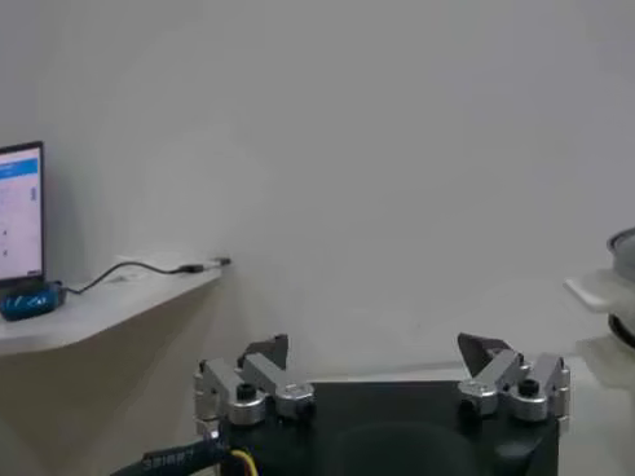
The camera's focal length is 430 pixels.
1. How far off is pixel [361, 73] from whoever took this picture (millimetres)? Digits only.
657
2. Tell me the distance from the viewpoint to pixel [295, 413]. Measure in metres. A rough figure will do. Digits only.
0.15
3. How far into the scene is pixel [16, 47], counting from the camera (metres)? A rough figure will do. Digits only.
0.79
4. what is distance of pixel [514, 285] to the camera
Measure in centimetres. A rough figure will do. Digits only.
63
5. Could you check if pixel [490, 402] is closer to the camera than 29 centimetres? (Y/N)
Y.
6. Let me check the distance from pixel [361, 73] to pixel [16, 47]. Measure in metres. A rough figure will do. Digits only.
0.62
